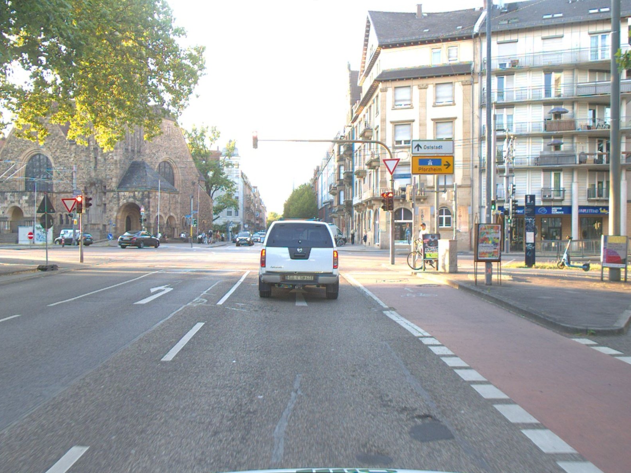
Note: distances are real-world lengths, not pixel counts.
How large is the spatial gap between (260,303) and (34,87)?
23.4 meters

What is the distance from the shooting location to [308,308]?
13.2m

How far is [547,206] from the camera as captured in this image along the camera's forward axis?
5587cm

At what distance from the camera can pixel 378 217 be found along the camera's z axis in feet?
202

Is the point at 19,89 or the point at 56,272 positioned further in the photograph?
the point at 19,89

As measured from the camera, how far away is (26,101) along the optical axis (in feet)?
109

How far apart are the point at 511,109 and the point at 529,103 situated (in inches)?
60.8

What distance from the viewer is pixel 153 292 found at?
52.5 ft

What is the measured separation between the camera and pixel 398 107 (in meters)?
60.4

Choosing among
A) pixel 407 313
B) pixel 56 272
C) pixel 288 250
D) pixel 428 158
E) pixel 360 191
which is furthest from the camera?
pixel 360 191

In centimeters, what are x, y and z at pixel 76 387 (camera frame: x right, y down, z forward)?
(-231, 139, 615)

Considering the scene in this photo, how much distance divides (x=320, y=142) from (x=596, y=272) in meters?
13.8

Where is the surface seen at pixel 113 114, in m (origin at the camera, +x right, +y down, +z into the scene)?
(-10.90, -6.27, 34.28)

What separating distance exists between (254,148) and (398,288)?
51.1ft

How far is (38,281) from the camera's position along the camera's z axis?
21.0m

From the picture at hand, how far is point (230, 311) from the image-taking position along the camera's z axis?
12053 millimetres

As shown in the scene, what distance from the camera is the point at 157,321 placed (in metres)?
10.7

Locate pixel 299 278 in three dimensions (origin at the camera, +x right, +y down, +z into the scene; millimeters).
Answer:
(-345, 897, 14110)

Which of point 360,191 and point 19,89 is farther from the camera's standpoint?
point 360,191

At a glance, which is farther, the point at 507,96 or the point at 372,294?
the point at 507,96

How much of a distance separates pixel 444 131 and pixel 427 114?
6.99 feet

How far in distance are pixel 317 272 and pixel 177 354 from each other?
654 centimetres

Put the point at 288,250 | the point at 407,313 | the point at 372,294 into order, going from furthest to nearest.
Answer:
the point at 372,294 → the point at 288,250 → the point at 407,313
